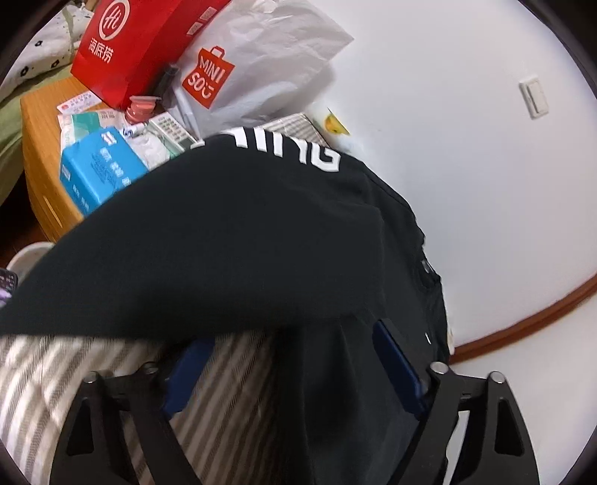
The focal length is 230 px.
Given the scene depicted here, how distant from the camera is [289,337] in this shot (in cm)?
14.0

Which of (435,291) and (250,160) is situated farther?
(435,291)

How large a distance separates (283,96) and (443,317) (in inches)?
25.39

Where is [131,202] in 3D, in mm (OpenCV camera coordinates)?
(-90, -31, 99)

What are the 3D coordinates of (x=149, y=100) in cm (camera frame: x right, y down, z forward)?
(-24.0, -25.7, 25.2)

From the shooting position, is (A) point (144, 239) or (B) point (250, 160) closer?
(A) point (144, 239)

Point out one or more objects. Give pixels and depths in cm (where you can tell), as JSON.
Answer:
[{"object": "wooden bedside table", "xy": [41, 157]}, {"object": "white wall", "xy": [466, 187], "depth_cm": 37.9}, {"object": "white shopping bag", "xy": [261, 63], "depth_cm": 24.4}, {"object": "blue tissue pack", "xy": [101, 168]}, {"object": "red paper bag", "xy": [131, 45]}, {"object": "remote", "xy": [174, 131], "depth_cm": 29.6}]

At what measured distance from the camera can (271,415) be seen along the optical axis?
11.3 centimetres

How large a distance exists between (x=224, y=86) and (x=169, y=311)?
1.094ft

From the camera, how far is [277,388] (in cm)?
12.5

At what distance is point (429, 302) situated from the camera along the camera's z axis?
492 mm

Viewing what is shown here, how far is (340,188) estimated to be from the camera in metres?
0.278

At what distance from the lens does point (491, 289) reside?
20.16 inches

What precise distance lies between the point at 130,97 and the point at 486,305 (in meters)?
1.036

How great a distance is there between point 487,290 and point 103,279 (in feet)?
2.657

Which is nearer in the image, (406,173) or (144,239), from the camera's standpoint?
(144,239)

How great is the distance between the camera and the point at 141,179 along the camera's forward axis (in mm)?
112

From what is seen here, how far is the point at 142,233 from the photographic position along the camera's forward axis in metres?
0.096
